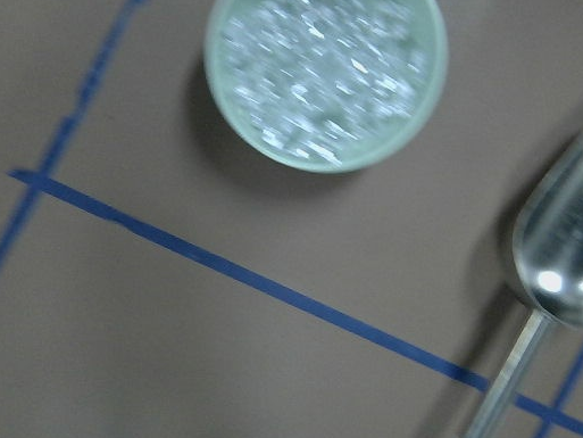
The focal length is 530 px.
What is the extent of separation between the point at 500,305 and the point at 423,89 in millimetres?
168

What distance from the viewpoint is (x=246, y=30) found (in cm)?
33.1

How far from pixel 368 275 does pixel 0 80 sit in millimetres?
277

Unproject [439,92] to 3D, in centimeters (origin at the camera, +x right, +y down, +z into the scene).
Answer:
(10.3, -8.8, 36.2)

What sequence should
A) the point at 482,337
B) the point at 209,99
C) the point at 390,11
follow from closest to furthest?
the point at 390,11 → the point at 209,99 → the point at 482,337

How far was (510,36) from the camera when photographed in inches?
14.36

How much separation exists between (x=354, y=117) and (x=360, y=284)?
0.383 feet

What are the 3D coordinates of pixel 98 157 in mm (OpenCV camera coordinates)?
(-128, -41, 351)

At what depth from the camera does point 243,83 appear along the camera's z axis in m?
0.334

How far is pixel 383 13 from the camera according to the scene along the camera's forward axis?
13.08 inches

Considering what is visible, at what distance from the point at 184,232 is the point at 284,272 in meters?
0.074

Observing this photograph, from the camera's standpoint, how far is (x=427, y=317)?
1.235 ft

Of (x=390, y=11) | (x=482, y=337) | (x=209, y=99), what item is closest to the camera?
(x=390, y=11)

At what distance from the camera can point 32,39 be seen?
1.123ft

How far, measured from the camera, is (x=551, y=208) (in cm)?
35.2

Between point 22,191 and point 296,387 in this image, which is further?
point 296,387

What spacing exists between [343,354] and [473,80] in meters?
0.215

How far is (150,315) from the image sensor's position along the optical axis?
36.2 cm

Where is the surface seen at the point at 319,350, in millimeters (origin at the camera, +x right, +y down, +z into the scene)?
(20, 93, 373)

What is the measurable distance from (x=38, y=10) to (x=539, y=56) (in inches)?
13.50

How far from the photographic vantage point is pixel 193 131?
354mm

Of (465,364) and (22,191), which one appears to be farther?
(465,364)
